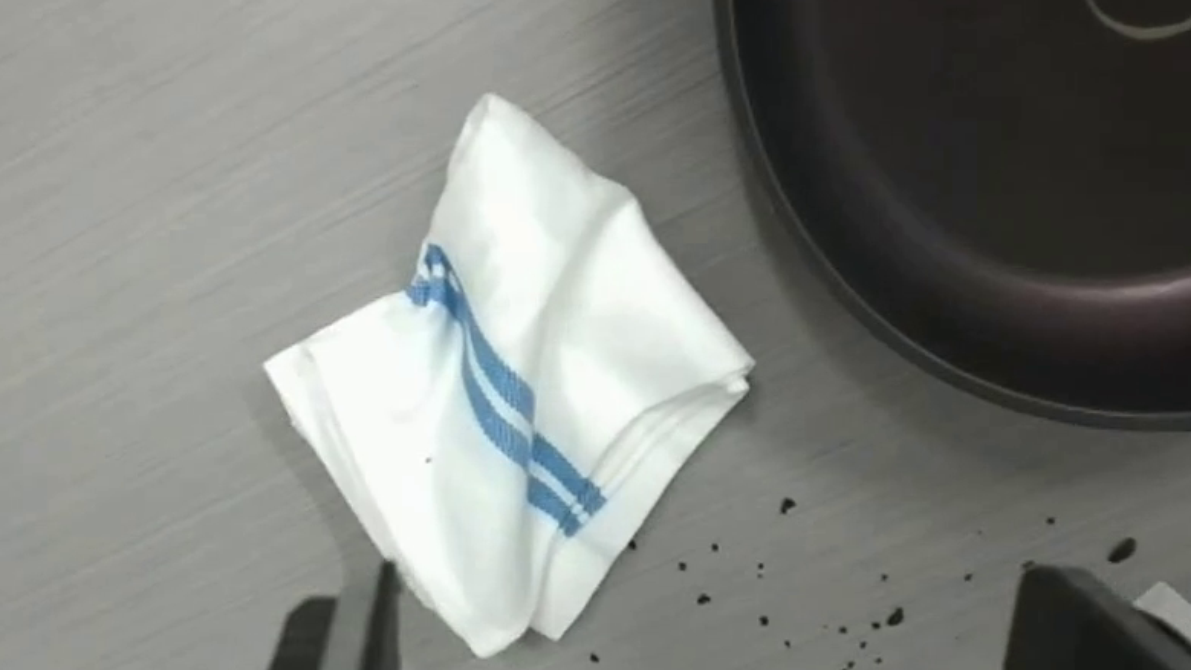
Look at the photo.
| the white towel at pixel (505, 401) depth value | 16 inches. |
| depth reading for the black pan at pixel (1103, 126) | 15 inches. |
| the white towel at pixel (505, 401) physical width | 6 inches. |
